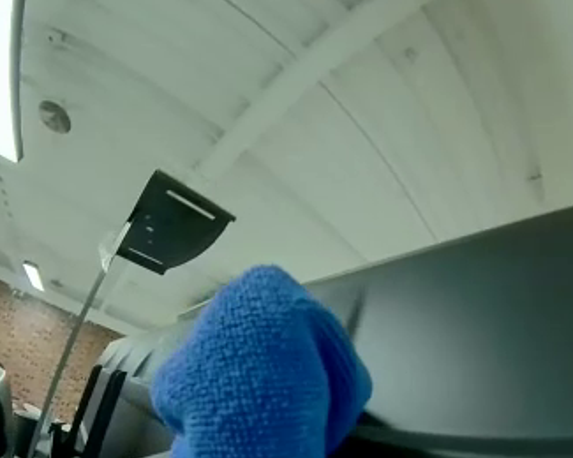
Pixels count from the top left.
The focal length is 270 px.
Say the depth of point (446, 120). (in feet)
3.8 feet
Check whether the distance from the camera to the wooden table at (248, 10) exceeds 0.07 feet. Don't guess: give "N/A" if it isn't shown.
N/A
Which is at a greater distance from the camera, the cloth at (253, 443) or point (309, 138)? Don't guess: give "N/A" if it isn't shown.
Point (309, 138)
